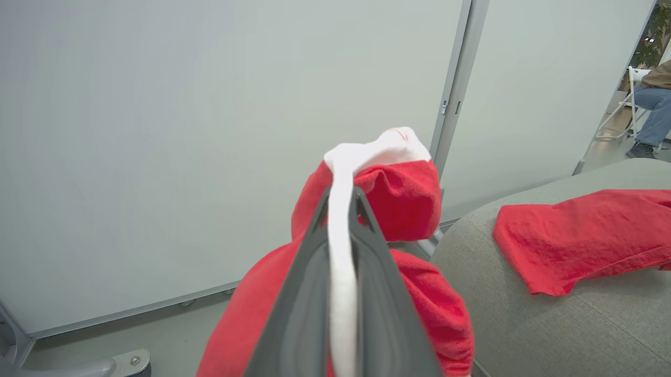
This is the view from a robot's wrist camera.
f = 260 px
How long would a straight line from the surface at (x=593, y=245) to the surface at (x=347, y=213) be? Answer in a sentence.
The distance is about 0.433 m.
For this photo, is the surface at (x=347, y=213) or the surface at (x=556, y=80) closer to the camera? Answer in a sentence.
Pretty sure it's the surface at (x=347, y=213).
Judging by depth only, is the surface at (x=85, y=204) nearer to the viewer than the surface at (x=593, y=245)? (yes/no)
No
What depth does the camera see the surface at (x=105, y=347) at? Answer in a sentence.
It's 0.521 m away.
